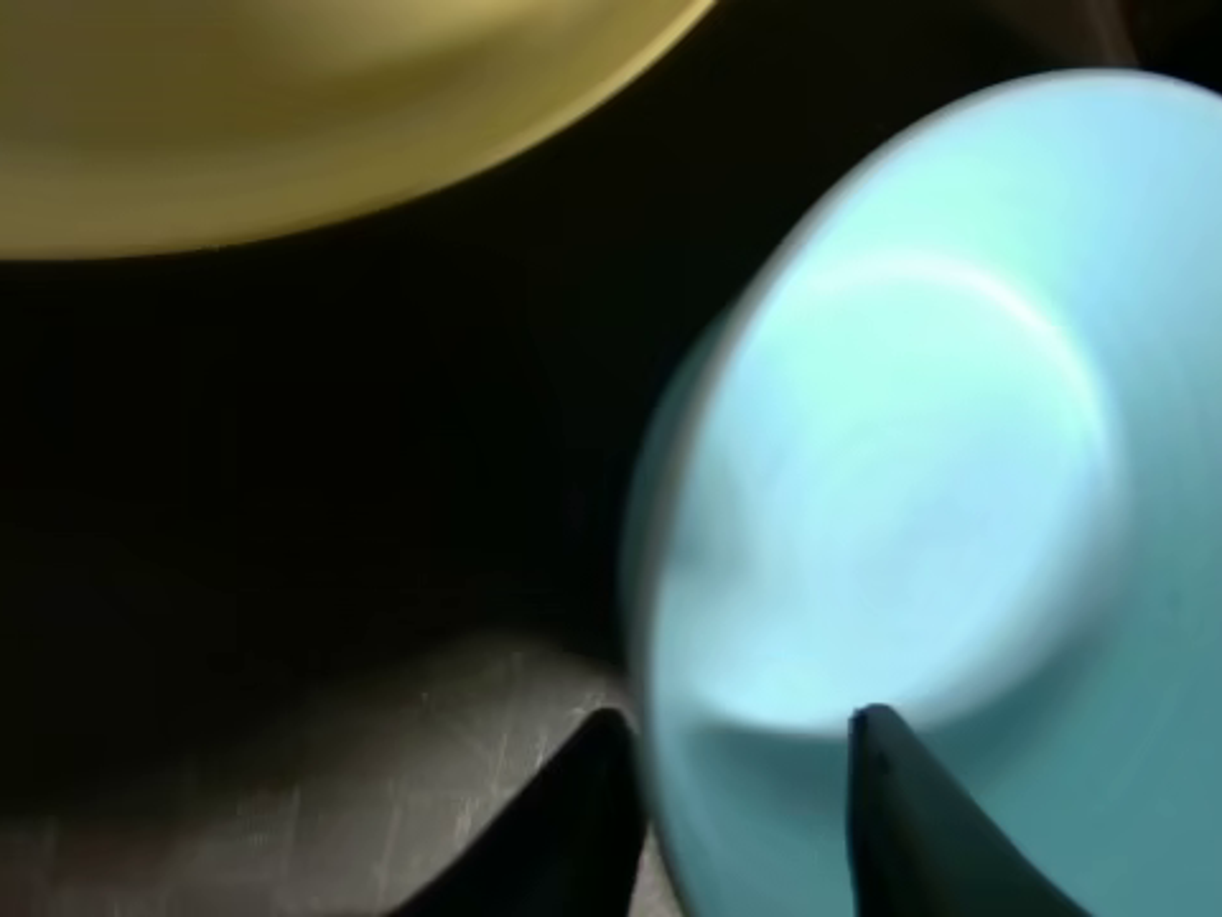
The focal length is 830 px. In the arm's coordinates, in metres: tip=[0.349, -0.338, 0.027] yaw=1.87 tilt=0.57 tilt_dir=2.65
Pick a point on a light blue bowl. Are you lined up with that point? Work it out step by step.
Light blue bowl: at (1034, 505)
Going straight down, the gripper lands at: (653, 685)
Gap right in the image ≈ 0.068 m
Gap up in the image ≈ 0.023 m
Image right, in the arm's axes = (cos(yaw), sin(yaw)) = (cos(1.87), sin(1.87)) = (-0.295, 0.956)
Image up, in the arm's axes = (-sin(yaw), cos(yaw)) = (-0.956, -0.295)
Move = gap right · image right + gap up · image up = 0.068 · (-0.295, 0.956) + 0.023 · (-0.956, -0.295) = (-0.042, 0.058) m
Goal = tip + move = (0.349, -0.338) + (-0.042, 0.058) = (0.307, -0.280) m
Length of the move = √((-0.042)² + 0.058²) = 0.072 m
Lined up (within 0.02 m)? 0.072 ≥ 0.02, so no
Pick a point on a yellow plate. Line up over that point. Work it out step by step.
Yellow plate: at (141, 126)
Going straight down, the gripper lands at: (653, 685)
Gap right in the image ≈ -0.059 m
Gap up in the image ≈ 0.070 m
Image right, in the arm's axes = (cos(yaw), sin(yaw)) = (cos(1.87), sin(1.87)) = (-0.295, 0.956)
Image up, in the arm's axes = (-sin(yaw), cos(yaw)) = (-0.956, -0.295)
Move = gap right · image right + gap up · image up = -0.059 · (-0.295, 0.956) + 0.070 · (-0.956, -0.295) = (-0.050, -0.077) m
Goal = tip + move = (0.349, -0.338) + (-0.050, -0.077) = (0.299, -0.415) m
Length of the move = √((-0.050)² + (-0.077)²) = 0.092 m
Already lined up (within 0.02 m)? 0.092 ≥ 0.02, so no
